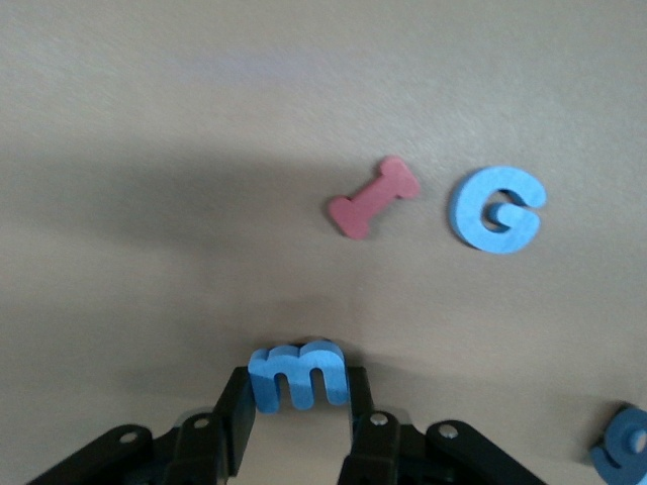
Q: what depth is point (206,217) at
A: About 14.6 cm from the camera.
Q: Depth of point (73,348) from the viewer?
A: Looks like 15.7 cm.
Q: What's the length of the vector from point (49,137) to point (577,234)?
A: About 19.8 cm, straight-line.
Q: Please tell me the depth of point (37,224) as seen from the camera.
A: Roughly 14.8 cm.
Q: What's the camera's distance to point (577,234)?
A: Around 14.4 cm.
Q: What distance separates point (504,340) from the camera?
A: It's roughly 15.2 cm from the lens.
